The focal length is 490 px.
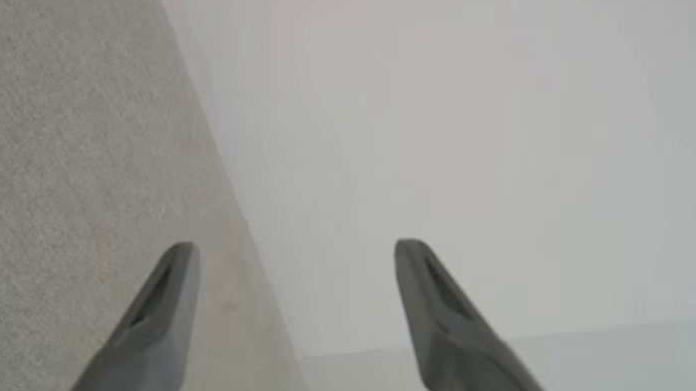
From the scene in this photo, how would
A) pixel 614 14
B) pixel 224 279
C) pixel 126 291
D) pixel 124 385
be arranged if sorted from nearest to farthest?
pixel 124 385 → pixel 126 291 → pixel 224 279 → pixel 614 14

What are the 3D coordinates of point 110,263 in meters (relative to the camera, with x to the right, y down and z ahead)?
(-0.117, 0.034, 0.233)

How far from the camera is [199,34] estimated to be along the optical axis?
21.54 inches

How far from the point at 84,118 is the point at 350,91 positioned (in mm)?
369

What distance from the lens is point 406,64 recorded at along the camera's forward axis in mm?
546

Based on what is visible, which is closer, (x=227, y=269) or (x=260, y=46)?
(x=227, y=269)

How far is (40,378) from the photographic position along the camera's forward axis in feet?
0.588

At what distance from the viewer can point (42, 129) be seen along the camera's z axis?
20.2 centimetres

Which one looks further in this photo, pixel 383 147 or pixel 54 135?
pixel 383 147

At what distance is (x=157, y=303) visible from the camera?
0.085 m

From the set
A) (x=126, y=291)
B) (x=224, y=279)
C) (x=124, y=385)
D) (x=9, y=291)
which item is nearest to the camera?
(x=124, y=385)

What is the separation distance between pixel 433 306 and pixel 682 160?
0.613 meters

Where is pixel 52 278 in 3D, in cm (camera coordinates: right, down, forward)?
(-12.3, 3.5, 19.3)

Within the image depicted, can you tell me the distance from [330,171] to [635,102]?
34.2 centimetres

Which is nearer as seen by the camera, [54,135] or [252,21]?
[54,135]

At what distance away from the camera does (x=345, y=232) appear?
0.672m

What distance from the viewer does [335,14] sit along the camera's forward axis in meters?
0.522

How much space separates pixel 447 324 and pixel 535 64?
50.9cm

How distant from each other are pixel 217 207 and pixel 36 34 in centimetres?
20.9

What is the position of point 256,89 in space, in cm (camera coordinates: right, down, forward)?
(-10.8, -12.5, 57.7)

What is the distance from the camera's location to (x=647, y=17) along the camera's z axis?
0.501 meters

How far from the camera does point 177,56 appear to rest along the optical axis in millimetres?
394

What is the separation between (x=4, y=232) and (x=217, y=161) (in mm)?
267
